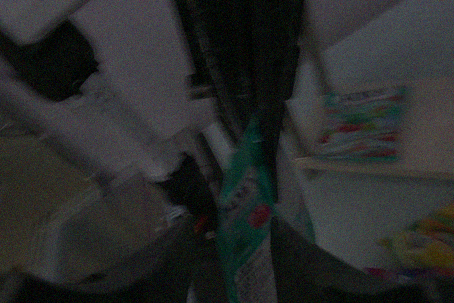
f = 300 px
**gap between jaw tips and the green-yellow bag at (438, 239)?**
Approximately 14.4 inches.

